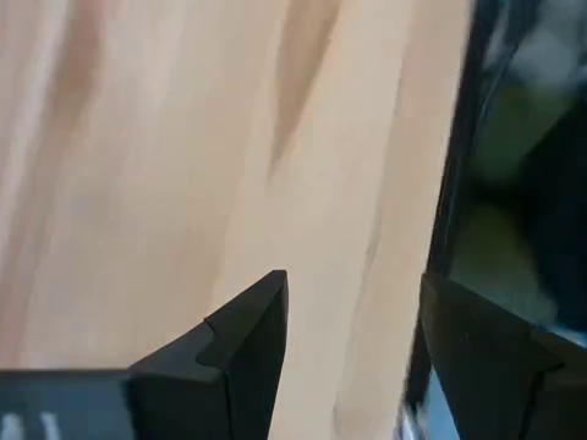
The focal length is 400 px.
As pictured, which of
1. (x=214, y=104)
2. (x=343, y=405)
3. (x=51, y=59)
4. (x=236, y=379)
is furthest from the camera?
(x=343, y=405)

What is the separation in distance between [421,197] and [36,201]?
0.727 ft

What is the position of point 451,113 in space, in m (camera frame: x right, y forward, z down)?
(0.117, 0.283, -0.079)

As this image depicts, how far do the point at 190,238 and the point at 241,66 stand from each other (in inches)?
3.77

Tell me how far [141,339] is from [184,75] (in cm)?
13.2

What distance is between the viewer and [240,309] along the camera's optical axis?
7.9 centimetres

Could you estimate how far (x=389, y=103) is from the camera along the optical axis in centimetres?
25.9

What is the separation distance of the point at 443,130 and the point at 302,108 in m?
0.114

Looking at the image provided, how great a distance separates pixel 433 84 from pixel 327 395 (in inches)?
8.73

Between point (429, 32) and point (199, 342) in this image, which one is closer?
point (199, 342)

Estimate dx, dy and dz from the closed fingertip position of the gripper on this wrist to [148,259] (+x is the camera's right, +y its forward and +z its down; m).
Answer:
(-0.089, 0.089, -0.001)

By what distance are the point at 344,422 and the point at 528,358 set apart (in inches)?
8.46

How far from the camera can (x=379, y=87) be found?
25.5cm

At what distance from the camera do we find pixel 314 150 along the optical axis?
236 millimetres

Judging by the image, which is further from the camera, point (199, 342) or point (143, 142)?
point (143, 142)

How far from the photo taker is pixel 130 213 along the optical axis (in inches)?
7.62

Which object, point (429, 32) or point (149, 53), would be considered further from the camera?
point (429, 32)

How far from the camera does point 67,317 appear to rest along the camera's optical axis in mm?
183

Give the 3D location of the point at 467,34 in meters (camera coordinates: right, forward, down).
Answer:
(0.131, 0.287, -0.139)

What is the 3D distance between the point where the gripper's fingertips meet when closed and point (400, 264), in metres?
0.166

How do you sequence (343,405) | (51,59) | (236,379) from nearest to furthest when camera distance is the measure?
(236,379) → (51,59) → (343,405)

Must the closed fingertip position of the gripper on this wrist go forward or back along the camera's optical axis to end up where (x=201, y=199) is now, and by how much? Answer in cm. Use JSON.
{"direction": "forward", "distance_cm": 10.0}

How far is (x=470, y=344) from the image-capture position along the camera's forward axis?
0.076m

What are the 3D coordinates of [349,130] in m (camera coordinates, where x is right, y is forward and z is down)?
(0.035, 0.246, -0.056)

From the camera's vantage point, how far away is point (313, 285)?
236 millimetres

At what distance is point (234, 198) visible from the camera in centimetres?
21.5

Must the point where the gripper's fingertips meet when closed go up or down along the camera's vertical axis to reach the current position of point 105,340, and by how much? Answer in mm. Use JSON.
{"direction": "down", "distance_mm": 36}
